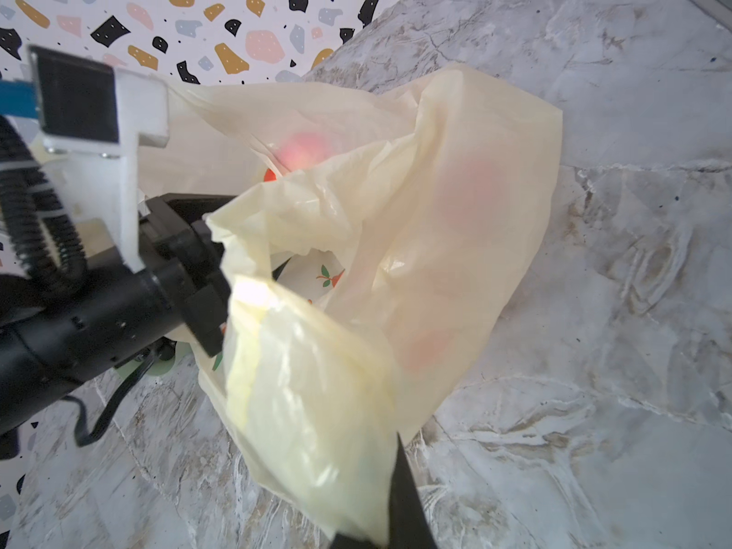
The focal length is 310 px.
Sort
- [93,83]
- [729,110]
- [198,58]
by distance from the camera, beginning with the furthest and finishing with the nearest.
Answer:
[198,58]
[729,110]
[93,83]

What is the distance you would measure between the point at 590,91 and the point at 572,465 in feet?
0.998

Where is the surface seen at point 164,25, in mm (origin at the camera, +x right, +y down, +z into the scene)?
(-311, -361, 494)

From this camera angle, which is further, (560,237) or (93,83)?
(560,237)

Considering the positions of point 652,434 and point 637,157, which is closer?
point 652,434

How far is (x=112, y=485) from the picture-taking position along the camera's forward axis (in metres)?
0.455

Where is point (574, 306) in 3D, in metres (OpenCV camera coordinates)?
(0.165, 0.024, 0.233)

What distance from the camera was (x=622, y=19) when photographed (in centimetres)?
28.5

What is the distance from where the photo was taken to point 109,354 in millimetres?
164

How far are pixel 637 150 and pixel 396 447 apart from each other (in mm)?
311

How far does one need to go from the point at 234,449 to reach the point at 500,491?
0.948ft

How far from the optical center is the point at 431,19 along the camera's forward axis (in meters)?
0.427

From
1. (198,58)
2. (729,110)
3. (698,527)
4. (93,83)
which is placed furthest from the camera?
(198,58)

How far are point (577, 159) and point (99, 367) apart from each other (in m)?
0.371

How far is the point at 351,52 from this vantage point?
501 mm

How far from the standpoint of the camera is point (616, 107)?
26.3cm

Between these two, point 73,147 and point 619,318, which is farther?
point 619,318

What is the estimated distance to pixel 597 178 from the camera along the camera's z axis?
25.3 cm

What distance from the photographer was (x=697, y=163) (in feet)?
0.722

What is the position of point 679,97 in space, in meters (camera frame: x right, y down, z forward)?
(0.262, -0.138, 0.240)

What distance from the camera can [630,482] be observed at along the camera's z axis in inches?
7.33

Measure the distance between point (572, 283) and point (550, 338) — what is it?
4.6 cm

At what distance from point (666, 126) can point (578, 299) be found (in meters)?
0.155
